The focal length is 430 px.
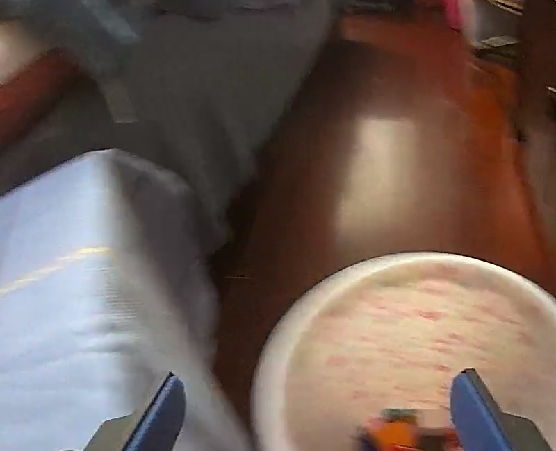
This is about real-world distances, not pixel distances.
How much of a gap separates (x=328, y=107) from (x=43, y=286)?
1.319 m

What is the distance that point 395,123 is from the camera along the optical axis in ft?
4.291

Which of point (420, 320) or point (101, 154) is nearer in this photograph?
point (420, 320)

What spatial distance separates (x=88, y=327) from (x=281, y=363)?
126 millimetres

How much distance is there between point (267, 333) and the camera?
2.671 ft

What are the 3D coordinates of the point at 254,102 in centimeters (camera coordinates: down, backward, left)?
(-28.9, -97.0, 5.7)

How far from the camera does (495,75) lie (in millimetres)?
1478

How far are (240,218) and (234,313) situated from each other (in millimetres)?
291

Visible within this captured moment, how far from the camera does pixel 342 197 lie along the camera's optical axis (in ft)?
3.527

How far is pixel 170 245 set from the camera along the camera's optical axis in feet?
1.735

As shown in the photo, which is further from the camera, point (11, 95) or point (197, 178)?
point (197, 178)

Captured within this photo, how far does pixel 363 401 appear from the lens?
41.6cm

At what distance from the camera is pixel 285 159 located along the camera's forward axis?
1239 millimetres

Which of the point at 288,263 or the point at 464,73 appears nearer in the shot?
the point at 288,263

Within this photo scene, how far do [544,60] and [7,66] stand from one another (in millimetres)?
981

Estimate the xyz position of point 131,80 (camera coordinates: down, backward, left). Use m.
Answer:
(-0.193, -0.516, 0.195)

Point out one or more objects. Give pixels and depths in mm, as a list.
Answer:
- bin [427, 315]: 342 mm

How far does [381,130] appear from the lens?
4.221 ft
